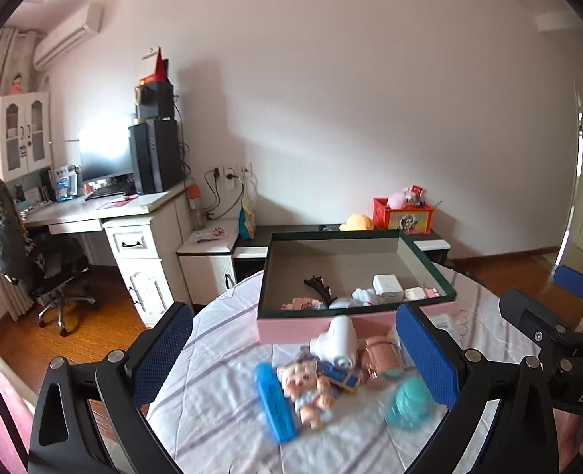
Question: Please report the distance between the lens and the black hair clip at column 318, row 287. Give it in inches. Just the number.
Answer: 15.7

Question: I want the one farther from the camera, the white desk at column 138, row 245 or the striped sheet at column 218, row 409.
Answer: white desk

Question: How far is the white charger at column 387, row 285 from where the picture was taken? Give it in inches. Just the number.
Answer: 14.6

